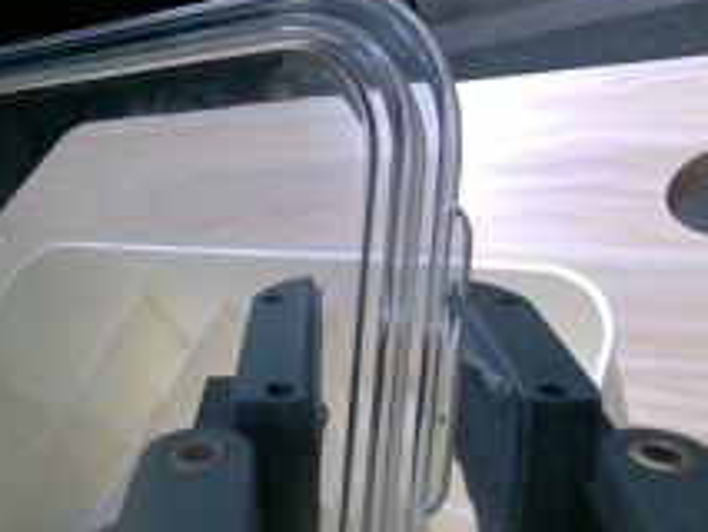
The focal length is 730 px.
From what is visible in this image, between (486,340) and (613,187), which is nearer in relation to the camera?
(486,340)

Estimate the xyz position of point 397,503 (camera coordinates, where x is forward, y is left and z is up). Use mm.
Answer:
(91, -5, -30)

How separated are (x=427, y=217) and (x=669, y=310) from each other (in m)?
0.20

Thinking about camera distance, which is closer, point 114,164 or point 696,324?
point 114,164

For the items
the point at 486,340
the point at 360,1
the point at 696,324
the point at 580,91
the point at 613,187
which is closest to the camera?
the point at 486,340

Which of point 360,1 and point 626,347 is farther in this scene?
point 626,347

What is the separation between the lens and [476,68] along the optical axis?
1.52 metres

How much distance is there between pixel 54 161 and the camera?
198 mm

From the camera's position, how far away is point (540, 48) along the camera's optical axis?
1.47m

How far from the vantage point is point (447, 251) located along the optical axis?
0.10m

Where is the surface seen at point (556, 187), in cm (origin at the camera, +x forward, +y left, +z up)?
(33.6, -9.2, 3.5)

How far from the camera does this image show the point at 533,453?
0.07 metres

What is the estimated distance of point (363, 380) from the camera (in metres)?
0.10

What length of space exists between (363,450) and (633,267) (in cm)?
22.5

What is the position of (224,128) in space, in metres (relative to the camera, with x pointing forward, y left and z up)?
(0.163, 0.029, 0.031)

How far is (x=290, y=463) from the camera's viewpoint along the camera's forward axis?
0.248ft

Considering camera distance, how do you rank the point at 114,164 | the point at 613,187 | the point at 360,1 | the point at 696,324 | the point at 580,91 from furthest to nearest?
the point at 580,91, the point at 613,187, the point at 696,324, the point at 114,164, the point at 360,1

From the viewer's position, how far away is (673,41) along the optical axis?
4.282 feet

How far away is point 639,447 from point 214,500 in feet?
0.14

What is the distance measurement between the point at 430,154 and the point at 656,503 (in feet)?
0.17

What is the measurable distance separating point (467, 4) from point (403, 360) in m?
1.72

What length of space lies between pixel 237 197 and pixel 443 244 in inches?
3.10

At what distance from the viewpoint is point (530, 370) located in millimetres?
81
